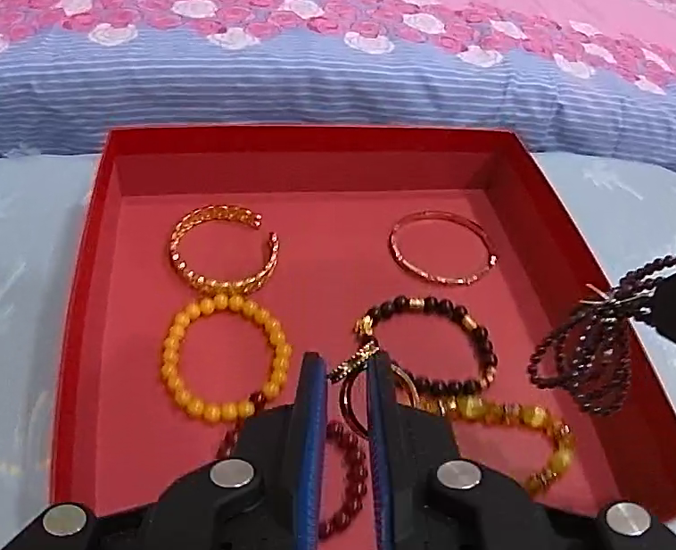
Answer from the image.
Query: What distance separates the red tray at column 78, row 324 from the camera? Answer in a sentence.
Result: The red tray at column 78, row 324 lies at roughly 20.2 cm from the camera.
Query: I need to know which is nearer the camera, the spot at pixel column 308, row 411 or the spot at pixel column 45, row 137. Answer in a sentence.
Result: Of the spot at pixel column 308, row 411 and the spot at pixel column 45, row 137, the camera is closer to the spot at pixel column 308, row 411.
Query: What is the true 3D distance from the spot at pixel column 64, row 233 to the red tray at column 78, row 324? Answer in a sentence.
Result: A string stretched from the spot at pixel column 64, row 233 to the red tray at column 78, row 324 would measure 10.4 cm.
